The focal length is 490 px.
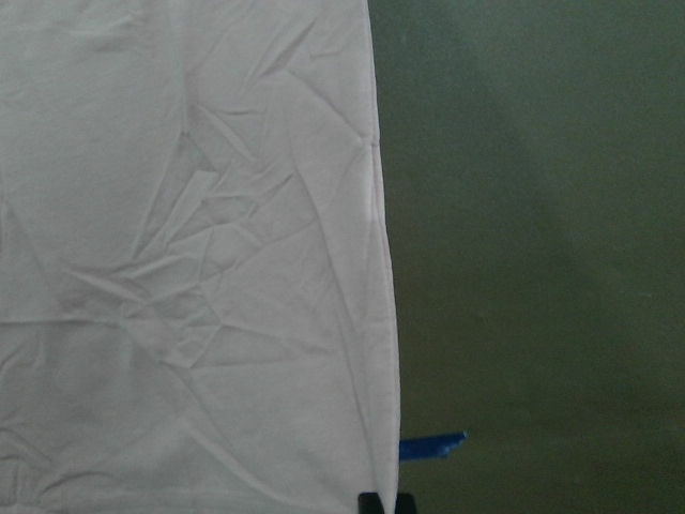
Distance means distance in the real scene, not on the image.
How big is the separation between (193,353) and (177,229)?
0.065 m

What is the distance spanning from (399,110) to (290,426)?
161 millimetres

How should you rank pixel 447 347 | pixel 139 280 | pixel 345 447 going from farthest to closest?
pixel 139 280 > pixel 447 347 > pixel 345 447

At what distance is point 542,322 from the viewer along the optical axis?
0.231 metres

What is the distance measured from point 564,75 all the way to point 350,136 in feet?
0.344

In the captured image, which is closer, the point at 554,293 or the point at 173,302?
the point at 554,293

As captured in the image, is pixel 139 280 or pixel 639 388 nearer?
pixel 639 388

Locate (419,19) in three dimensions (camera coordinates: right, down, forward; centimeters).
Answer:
(3.7, -11.7, 24.6)

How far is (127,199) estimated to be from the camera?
266 mm

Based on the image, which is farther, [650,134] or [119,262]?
[119,262]

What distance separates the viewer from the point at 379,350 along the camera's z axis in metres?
0.208

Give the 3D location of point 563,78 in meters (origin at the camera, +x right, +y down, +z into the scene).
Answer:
(0.104, -0.083, 0.233)

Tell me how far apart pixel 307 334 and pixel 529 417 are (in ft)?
0.362

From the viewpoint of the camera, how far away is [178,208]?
10.22 inches

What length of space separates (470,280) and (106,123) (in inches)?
8.31

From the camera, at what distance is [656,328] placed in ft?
0.730

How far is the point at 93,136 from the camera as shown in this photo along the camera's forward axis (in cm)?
27.2

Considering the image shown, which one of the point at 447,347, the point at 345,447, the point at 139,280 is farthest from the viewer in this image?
the point at 139,280

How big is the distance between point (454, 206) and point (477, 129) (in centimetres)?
3.9

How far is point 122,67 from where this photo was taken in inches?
10.66

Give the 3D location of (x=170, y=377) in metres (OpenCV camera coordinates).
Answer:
(-0.088, 0.062, 0.251)

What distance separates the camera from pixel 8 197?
0.278 metres

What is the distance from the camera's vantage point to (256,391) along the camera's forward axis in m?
0.240
